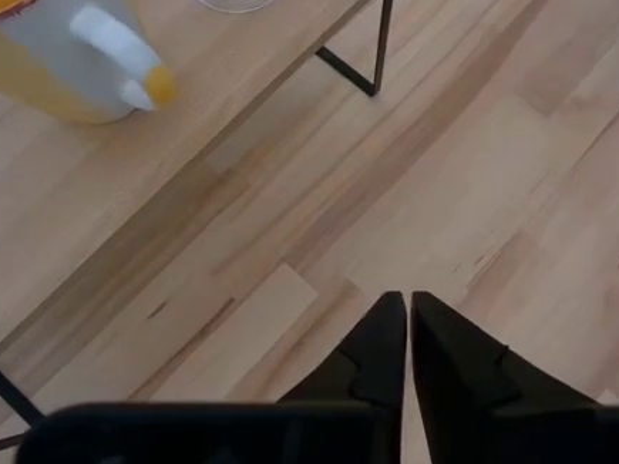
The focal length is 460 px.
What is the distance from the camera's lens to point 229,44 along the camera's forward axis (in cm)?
28.8

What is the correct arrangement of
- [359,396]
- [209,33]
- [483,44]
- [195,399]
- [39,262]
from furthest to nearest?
[483,44], [195,399], [209,33], [39,262], [359,396]

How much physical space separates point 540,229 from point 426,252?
0.355 ft

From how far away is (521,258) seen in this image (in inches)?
15.44

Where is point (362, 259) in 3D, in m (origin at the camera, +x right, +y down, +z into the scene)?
(0.047, 0.024, 0.403)

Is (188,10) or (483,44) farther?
(483,44)

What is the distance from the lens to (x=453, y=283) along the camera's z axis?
1.285ft

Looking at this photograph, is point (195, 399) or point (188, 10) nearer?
point (188, 10)

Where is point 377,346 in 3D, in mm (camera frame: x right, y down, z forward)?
(11, 19, 74)

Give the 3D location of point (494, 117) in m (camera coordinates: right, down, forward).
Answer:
(0.178, -0.110, 0.426)

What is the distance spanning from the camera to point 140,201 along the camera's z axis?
269mm

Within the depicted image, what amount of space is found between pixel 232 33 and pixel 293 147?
152mm

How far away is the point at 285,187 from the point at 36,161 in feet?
0.639

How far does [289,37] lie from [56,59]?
0.131 metres

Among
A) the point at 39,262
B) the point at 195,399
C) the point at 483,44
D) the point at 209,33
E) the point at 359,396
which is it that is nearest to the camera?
the point at 359,396

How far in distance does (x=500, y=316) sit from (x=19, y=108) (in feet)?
1.228

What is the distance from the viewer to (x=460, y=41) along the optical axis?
0.447 m

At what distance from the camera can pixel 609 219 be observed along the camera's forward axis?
39.4 cm

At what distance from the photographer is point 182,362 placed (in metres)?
0.394

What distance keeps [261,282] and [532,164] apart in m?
0.273

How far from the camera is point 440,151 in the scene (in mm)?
421

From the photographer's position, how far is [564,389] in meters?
0.057

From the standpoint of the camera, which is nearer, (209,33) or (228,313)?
(209,33)
